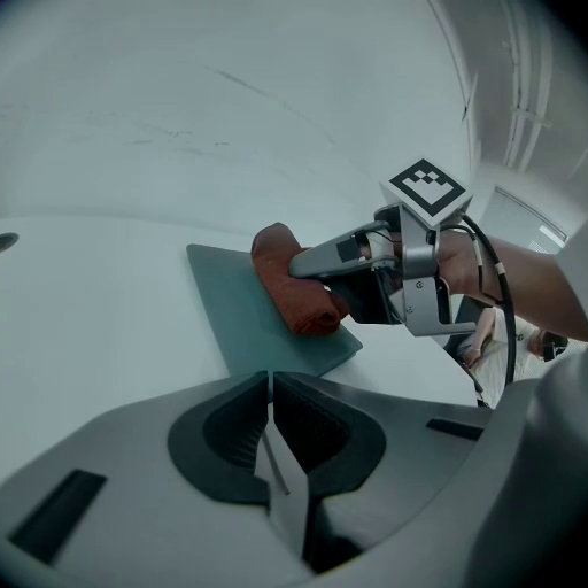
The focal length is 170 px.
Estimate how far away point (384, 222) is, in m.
0.134
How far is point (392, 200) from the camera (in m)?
0.126
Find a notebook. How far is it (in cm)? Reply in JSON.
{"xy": [240, 309], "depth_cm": 17.9}
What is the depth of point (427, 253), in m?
0.106
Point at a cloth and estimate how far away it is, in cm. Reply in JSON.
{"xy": [294, 292], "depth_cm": 18.0}
